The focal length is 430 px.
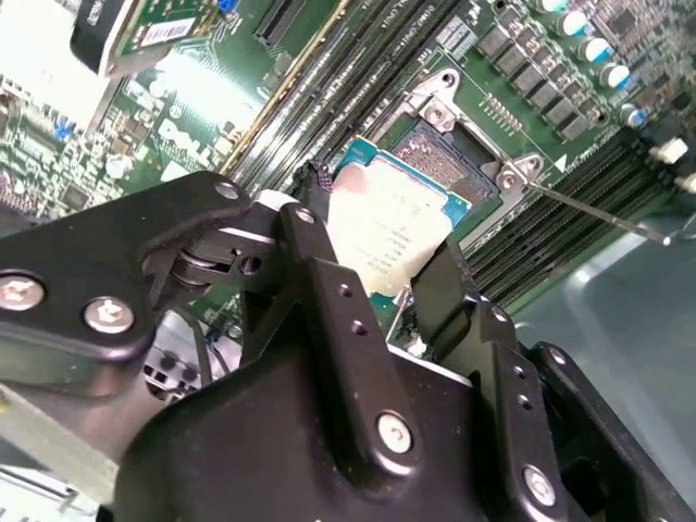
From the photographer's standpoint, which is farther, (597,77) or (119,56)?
(597,77)

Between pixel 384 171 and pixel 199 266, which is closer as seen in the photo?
pixel 199 266

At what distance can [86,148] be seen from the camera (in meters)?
0.205

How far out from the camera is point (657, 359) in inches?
6.63

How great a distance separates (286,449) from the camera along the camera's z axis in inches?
2.40

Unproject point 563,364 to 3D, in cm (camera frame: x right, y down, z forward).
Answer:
(5.8, 2.9, 11.5)

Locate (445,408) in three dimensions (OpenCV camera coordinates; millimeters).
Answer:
(19, 30, 84)

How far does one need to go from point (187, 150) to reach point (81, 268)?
0.488 ft

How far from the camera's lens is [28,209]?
22.4 centimetres

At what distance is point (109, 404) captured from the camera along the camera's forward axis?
6.2cm

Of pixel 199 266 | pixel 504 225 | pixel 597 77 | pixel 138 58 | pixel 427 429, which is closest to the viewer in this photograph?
pixel 427 429

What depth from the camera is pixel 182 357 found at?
0.298 meters

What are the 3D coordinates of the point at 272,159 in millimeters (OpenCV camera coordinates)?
(-34, -45, 199)

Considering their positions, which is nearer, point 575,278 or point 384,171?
point 384,171

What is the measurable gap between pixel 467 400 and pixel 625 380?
4.85 inches

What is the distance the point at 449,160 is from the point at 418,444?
154mm

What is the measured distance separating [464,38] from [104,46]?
130 millimetres

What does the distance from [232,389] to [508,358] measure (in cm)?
6.5

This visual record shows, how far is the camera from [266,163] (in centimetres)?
20.0

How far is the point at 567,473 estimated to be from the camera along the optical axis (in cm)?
9.8

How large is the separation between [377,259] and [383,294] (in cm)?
1.6

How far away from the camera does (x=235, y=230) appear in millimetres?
104

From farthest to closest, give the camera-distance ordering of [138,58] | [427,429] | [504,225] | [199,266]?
1. [504,225]
2. [138,58]
3. [199,266]
4. [427,429]
